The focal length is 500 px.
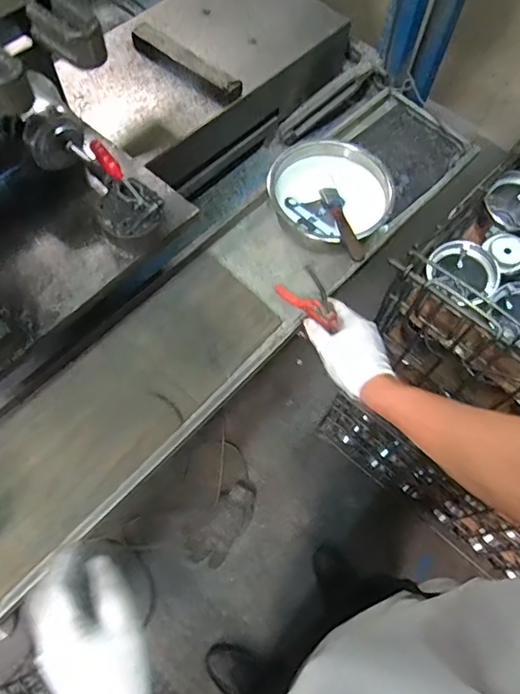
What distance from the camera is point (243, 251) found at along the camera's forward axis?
0.719m

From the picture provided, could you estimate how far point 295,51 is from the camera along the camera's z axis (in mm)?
780

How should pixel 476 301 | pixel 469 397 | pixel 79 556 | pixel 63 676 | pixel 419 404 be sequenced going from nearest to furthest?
pixel 63 676 → pixel 79 556 → pixel 419 404 → pixel 476 301 → pixel 469 397

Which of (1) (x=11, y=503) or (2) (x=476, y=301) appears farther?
(2) (x=476, y=301)

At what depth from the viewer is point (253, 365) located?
64.9 centimetres

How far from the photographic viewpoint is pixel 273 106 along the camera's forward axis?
2.604ft

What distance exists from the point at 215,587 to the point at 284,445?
39.9 cm

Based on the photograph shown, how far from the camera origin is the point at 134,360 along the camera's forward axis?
0.624 m

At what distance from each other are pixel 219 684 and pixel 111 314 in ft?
3.145

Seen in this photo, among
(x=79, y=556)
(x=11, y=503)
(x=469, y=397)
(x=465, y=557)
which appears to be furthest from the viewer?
(x=465, y=557)

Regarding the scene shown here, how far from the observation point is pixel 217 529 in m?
1.299

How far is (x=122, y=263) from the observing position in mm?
552

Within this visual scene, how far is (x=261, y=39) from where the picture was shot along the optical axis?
0.759m

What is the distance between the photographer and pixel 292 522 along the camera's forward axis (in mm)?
1334

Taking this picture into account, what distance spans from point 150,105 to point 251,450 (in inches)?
36.47

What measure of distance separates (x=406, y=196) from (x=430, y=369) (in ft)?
0.891

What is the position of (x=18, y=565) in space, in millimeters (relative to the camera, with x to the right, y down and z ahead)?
(-260, 236, 544)

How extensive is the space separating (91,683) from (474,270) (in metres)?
0.648

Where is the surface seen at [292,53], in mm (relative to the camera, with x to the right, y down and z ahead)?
(51, -453, 778)

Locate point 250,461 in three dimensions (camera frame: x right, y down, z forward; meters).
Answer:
(-0.027, 0.312, 1.378)

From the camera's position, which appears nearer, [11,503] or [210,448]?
[11,503]

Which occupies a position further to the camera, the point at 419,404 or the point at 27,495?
the point at 27,495

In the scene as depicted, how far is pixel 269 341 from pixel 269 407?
0.778 m
